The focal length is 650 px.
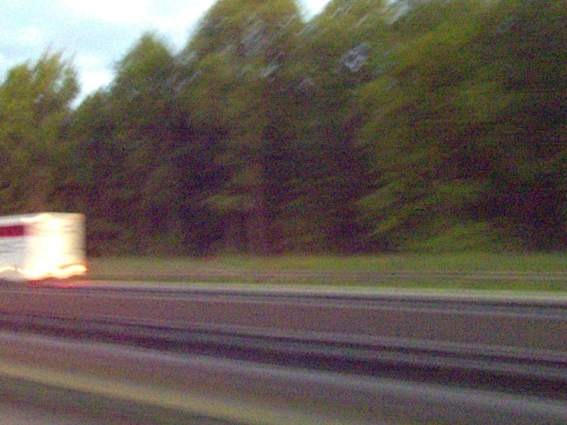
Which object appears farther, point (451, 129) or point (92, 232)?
point (451, 129)

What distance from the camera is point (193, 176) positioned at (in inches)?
2217

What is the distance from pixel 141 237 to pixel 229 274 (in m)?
23.7

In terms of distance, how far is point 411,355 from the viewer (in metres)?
5.27

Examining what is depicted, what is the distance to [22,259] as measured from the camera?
34.5m

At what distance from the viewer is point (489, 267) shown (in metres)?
32.0

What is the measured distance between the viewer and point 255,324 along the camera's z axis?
4213 mm

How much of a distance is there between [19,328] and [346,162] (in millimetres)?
52066

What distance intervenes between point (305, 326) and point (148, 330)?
10.4 feet

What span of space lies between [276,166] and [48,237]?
22279 mm

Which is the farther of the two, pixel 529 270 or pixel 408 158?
pixel 408 158

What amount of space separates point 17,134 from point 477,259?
142 feet

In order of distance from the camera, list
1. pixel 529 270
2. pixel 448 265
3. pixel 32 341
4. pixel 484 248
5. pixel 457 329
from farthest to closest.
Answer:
1. pixel 484 248
2. pixel 448 265
3. pixel 529 270
4. pixel 32 341
5. pixel 457 329

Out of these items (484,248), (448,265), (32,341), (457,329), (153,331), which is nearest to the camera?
(457,329)

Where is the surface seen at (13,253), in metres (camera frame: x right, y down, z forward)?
(-15.47, 2.23, 35.05)

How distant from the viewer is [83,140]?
58075 mm

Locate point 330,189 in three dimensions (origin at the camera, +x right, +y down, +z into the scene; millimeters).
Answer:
(3836, -1930, 58276)

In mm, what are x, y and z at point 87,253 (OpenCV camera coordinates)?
(-10853, 2158, 34644)

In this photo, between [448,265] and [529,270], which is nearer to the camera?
[529,270]

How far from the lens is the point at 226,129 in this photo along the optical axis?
4952cm

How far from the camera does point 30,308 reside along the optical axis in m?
5.38

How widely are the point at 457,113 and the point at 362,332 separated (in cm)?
3386

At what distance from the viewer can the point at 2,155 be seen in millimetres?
57219
